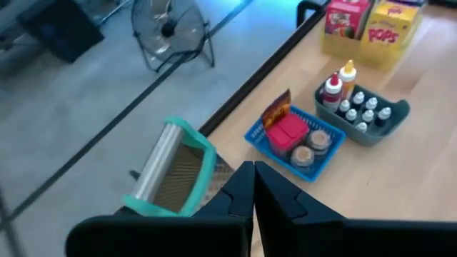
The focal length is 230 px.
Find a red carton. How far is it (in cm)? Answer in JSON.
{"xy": [348, 11], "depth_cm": 47.1}
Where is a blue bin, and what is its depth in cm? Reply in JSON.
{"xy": [255, 135], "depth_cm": 46.8}
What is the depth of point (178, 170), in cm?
27.3
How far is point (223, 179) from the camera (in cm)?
34.3
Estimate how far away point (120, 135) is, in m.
1.723
